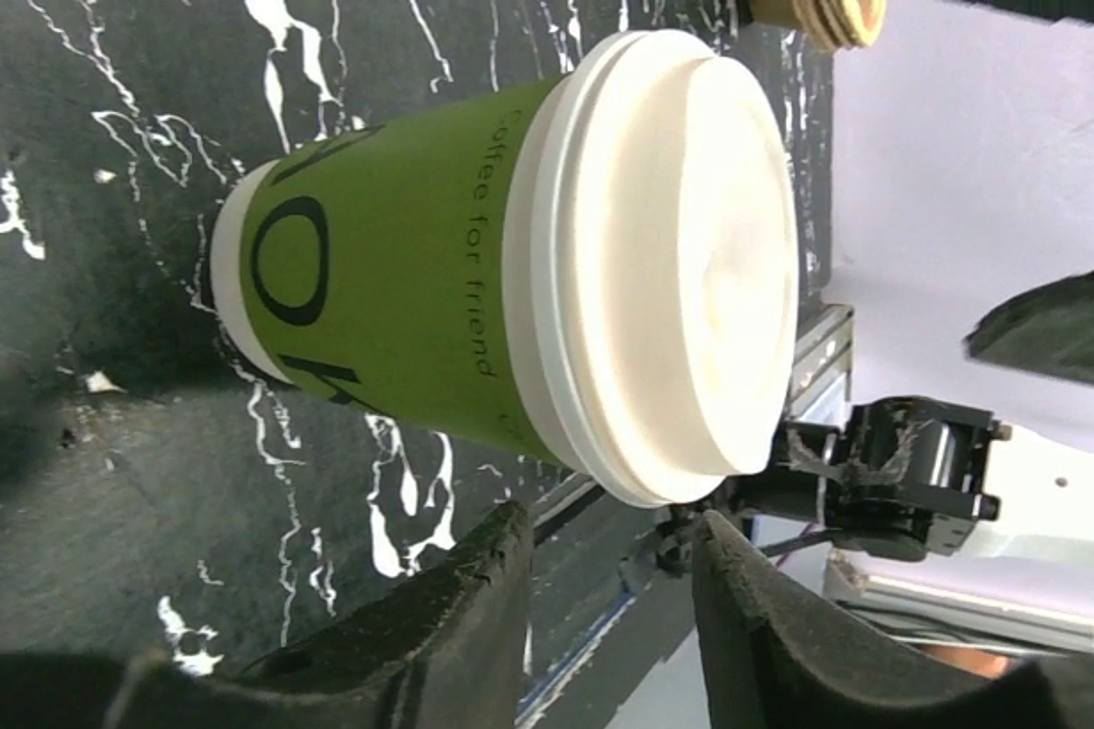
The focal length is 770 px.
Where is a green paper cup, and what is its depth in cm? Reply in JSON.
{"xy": [481, 256], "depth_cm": 12.4}
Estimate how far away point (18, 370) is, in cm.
14.9
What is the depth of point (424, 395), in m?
0.146
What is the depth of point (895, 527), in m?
0.418
